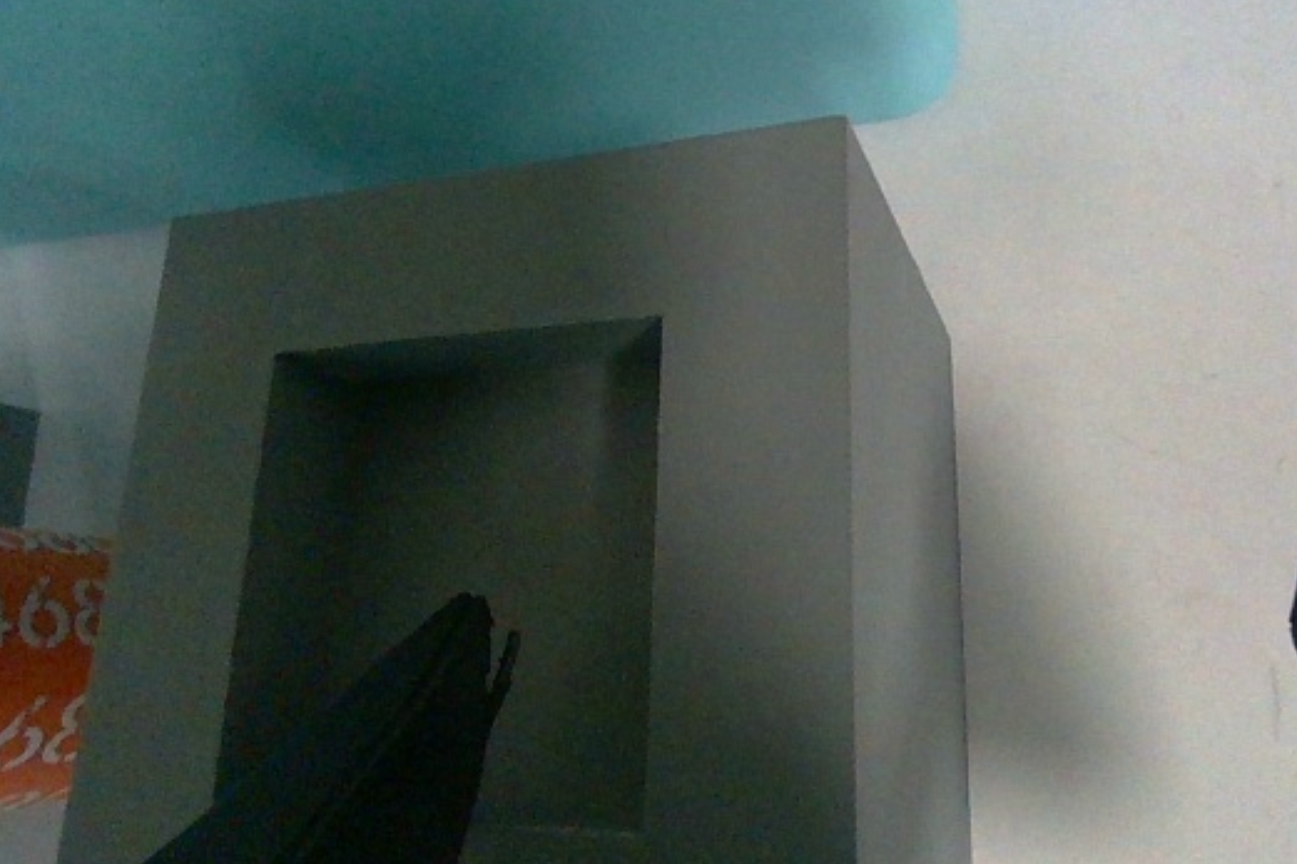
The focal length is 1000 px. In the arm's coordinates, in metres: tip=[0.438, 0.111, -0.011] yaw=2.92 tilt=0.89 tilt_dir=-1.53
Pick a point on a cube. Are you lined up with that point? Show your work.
Cube: at (725, 397)
Where the gripper would land if lowered straight down: (851, 602)
Gap right in the image ≈ -0.009 m
Gap up in the image ≈ 0.018 m
Image right, in the arm's axes = (cos(yaw), sin(yaw)) = (cos(2.92), sin(2.92)) = (-0.976, 0.220)
Image up, in the arm's axes = (-sin(yaw), cos(yaw)) = (-0.220, -0.976)
Move = gap right × image right + gap up × image up = -0.009 × (-0.976, 0.220) + 0.018 × (-0.220, -0.976) = (0.005, -0.020) m
Goal = tip + move = (0.438, 0.111) + (0.005, -0.020) = (0.443, 0.091) m
Length of the move = √(0.005² + (-0.020)²) = 0.021 m
Lined up (within 0.02 m)? 0.021 ≥ 0.02, so no
